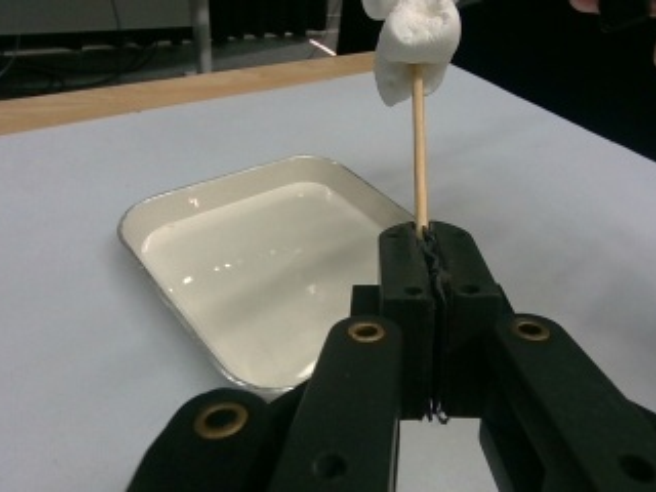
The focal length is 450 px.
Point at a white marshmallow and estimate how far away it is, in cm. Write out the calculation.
Location: (419, 35)
Opposite edges: (376, 53), (452, 53)
Apparent size = 452 − 376 = 76 px
Physical size ≈ 2.8 cm
Distance from the camera = focal length × physical size / apparent size = 450 × 2.8 / 76 = 16.6 cm
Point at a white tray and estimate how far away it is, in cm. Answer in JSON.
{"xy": [251, 242], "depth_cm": 26.5}
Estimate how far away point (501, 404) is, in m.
0.07
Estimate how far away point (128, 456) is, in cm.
16.7
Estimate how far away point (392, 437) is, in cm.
5.3
